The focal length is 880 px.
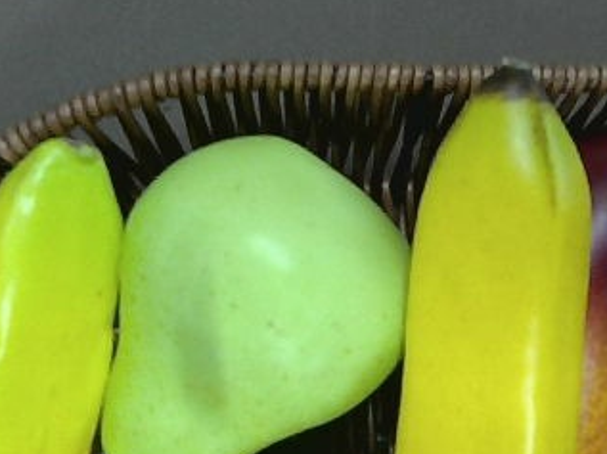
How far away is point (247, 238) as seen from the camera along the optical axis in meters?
0.18

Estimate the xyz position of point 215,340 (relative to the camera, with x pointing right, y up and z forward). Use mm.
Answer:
(-18, -23, 185)

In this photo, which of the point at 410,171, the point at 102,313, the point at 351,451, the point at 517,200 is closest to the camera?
the point at 517,200

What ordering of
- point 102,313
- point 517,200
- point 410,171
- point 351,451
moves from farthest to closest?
point 351,451 → point 410,171 → point 102,313 → point 517,200

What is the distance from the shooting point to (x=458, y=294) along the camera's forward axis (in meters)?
0.18

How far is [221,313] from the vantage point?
183 millimetres

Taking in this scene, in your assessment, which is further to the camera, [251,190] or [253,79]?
[253,79]

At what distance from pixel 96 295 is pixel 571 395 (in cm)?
10.6

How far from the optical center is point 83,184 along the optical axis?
199 mm

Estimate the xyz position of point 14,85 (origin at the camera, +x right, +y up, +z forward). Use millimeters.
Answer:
(-78, 39, 249)

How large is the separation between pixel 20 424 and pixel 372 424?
0.10 m

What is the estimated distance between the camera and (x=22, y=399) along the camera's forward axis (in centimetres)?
20.5

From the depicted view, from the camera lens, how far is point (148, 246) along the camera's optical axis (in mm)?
191

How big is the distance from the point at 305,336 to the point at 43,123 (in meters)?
0.08

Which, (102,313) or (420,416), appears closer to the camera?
(420,416)

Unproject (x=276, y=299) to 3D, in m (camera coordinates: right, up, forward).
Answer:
(-0.005, -0.015, 0.181)

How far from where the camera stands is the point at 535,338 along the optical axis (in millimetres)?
171

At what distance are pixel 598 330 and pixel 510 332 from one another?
40mm

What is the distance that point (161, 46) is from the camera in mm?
249

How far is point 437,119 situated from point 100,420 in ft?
0.37

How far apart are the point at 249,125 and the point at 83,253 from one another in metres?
0.05

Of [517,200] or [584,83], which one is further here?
[584,83]

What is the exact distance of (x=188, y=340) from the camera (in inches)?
7.39
